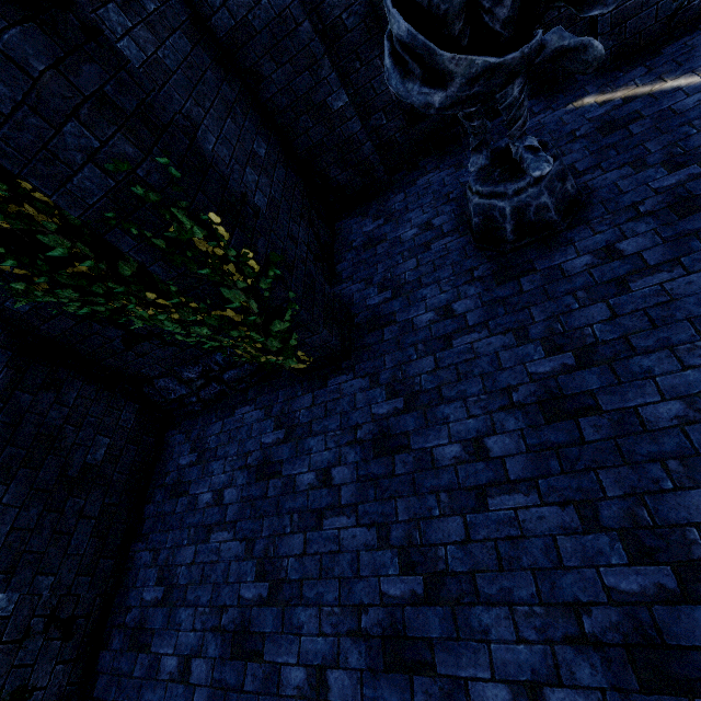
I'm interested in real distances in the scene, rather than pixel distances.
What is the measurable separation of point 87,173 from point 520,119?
11.4 ft

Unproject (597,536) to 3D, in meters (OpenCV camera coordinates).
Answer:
(1.57, 1.18, 2.23)

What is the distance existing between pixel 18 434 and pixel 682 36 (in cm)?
867

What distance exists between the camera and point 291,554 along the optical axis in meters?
3.26

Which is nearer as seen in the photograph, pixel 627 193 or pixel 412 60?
pixel 412 60

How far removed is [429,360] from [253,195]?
8.65ft

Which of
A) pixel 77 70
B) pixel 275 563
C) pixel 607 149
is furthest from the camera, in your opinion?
pixel 607 149

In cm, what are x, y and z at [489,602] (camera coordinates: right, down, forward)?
(93, 169, 234)

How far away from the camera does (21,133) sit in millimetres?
2104

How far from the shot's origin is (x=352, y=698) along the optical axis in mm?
2469

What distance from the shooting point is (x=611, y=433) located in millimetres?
2463

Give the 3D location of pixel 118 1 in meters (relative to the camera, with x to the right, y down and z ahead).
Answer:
(-1.95, -2.93, 2.95)

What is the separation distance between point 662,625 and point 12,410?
5836mm

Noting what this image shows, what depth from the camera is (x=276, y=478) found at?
12.5ft

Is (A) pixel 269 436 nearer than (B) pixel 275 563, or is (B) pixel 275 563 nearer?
(B) pixel 275 563

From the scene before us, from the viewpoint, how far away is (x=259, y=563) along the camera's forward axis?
3393 millimetres

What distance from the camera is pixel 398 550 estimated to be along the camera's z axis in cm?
280

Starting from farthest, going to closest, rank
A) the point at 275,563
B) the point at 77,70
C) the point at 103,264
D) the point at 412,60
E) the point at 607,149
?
the point at 607,149
the point at 275,563
the point at 103,264
the point at 412,60
the point at 77,70

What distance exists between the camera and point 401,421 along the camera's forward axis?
3.37 m

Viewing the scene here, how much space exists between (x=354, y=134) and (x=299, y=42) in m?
1.19

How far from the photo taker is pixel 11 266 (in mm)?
3303

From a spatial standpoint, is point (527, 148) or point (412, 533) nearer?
point (412, 533)

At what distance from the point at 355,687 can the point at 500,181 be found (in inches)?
173
